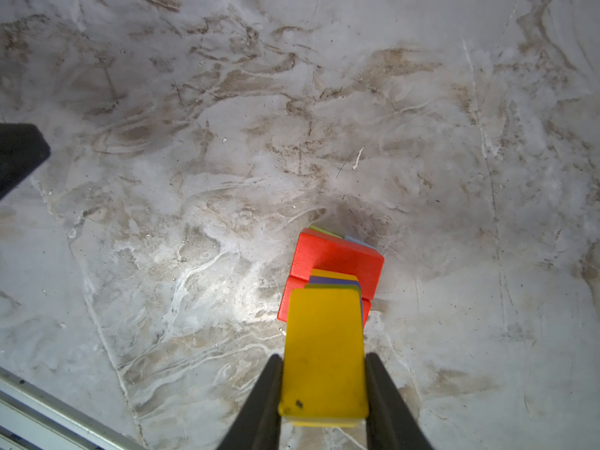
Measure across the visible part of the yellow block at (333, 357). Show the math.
Physical size ≈ 2.8 cm
Edge pixels: (284, 357), (363, 357)
Size in the image = 363 − 284 = 79 px
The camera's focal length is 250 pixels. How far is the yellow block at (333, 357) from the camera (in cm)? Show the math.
Depth = focal length × physical size ÷ size in the image = 250 × 2.8 ÷ 79 = 8.9 cm
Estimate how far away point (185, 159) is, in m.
0.210
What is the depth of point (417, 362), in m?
0.221
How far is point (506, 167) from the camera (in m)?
0.207
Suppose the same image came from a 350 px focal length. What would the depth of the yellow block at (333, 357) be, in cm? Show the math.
Depth = focal length × physical size ÷ size in the image = 350 × 2.8 ÷ 79 = 12.4 cm
